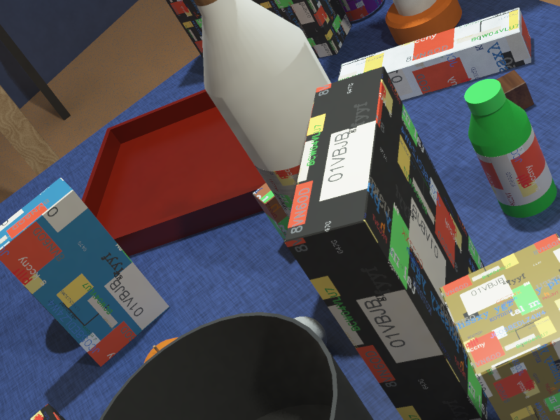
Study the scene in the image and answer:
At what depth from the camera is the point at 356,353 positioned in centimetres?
77.2

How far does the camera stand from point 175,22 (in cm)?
369.5

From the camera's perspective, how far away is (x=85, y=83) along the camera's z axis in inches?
144.84

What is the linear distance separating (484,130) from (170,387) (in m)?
0.324

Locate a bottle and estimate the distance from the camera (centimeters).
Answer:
(508, 151), 74.8 centimeters

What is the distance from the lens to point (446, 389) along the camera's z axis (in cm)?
63.2

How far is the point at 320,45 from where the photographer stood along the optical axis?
115.1 cm

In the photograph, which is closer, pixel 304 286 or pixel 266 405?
pixel 266 405

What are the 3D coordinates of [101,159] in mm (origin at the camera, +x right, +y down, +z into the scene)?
(-230, -65, 1191)

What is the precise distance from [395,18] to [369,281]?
22.71 inches

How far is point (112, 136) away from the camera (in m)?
1.234

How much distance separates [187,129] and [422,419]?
62.5 cm

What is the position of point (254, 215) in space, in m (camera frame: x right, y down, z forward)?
(-0.027, 0.006, 0.986)

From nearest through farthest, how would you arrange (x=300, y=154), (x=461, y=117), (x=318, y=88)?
1. (x=318, y=88)
2. (x=300, y=154)
3. (x=461, y=117)

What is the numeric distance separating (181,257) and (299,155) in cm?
31.3

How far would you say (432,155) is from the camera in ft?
3.006

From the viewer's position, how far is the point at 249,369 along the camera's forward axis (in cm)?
73.2

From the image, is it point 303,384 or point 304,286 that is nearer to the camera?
point 303,384
